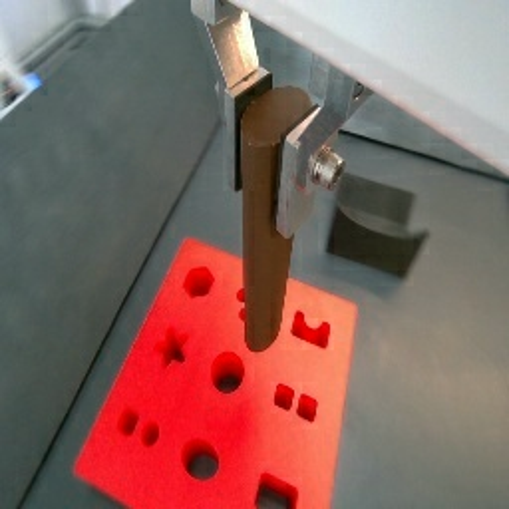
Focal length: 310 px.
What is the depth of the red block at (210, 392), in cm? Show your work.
Actual span ≈ 22.6 cm
Edge pixels: (127, 360), (336, 442)
Span in the image = √((336 - 127)² + (442 - 360)²) = 225 px
Depth = focal length × actual span / span in the image = 310 × 22.6 / 225 = 31.1 cm
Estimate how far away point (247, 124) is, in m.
0.122
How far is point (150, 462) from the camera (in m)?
0.291
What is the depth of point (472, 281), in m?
0.450
